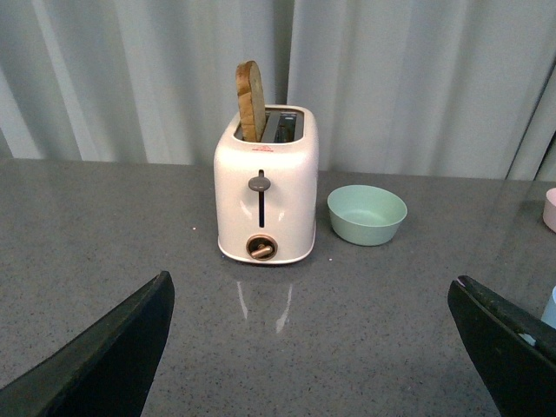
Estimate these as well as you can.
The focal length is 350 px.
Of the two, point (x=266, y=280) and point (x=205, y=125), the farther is point (x=205, y=125).
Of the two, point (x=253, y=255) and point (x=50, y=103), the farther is point (x=50, y=103).
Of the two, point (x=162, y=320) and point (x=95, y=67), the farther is point (x=95, y=67).
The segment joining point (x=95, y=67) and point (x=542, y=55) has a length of 79.6 centimeters.
